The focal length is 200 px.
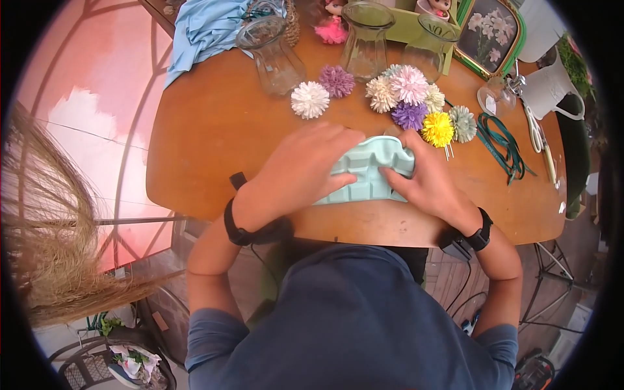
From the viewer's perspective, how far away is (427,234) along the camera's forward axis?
29.6 cm

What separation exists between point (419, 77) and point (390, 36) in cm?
10.4

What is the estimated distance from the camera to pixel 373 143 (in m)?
0.22

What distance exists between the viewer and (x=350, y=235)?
31.7 centimetres

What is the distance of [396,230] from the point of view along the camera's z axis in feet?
0.99

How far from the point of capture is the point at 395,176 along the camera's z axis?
0.24m

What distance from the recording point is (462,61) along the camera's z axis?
0.29m

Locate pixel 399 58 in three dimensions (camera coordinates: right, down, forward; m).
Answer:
(0.164, -0.247, 0.267)

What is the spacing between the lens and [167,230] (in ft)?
4.09

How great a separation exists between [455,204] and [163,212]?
1590 millimetres

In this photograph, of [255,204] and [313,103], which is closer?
[255,204]

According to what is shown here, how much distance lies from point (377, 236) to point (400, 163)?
137mm

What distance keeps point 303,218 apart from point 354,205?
0.09m

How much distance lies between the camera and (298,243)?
21.34 inches

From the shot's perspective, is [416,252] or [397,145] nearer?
[397,145]

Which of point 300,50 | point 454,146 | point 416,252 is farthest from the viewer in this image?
point 416,252

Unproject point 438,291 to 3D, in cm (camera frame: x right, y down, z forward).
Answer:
(81.3, 59.4, 95.1)

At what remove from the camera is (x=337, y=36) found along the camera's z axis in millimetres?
304

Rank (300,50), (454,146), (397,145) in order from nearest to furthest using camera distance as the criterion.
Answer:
(397,145) → (454,146) → (300,50)

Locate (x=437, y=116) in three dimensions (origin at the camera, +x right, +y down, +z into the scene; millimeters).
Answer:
(211, -130, 256)

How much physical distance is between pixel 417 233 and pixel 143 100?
1214 mm

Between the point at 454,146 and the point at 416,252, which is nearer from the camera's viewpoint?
the point at 454,146

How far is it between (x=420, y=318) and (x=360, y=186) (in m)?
0.22
